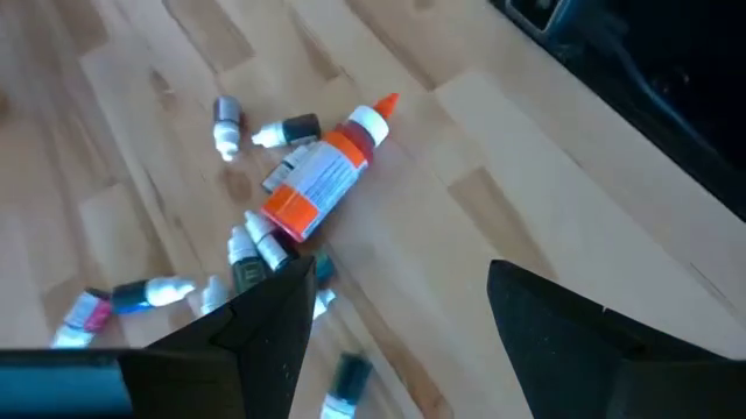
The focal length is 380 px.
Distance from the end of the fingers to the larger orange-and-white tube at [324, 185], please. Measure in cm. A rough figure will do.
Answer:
13cm
